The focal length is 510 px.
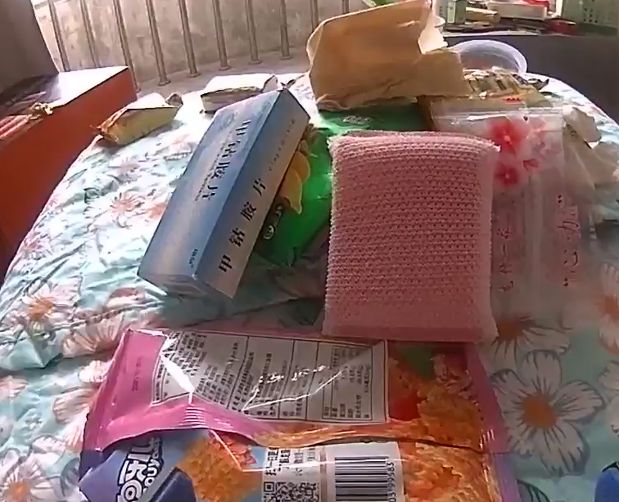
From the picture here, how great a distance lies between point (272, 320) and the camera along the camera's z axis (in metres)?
0.30

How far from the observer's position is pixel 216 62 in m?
2.35

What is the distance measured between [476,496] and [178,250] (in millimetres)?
208

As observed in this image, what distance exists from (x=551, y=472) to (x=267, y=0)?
2.42 metres

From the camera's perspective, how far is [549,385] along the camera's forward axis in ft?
0.79

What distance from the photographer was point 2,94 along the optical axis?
1228 mm

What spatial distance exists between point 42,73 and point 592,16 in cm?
153.9

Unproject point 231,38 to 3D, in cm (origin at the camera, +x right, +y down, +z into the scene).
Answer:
(-40.9, -104.1, 229.5)

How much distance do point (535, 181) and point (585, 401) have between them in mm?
127

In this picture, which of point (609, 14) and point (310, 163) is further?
point (609, 14)

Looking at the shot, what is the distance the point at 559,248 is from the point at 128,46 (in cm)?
240.4

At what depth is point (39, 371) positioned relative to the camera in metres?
0.30

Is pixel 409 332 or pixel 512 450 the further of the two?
pixel 409 332

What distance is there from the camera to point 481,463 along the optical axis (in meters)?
0.20

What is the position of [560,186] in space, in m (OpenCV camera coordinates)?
(0.143, -0.042, 0.266)

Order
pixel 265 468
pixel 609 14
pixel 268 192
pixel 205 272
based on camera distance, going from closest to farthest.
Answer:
pixel 265 468 → pixel 205 272 → pixel 268 192 → pixel 609 14

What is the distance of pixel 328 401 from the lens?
23.6 cm

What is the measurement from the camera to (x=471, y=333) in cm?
24.1

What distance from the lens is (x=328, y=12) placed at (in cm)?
230.5

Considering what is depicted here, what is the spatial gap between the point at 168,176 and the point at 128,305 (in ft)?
0.53

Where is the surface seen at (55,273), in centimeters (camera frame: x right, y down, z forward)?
(-20.2, 1.0, 36.1)

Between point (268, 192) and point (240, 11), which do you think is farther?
point (240, 11)

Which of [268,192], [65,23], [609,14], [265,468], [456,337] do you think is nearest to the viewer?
[265,468]
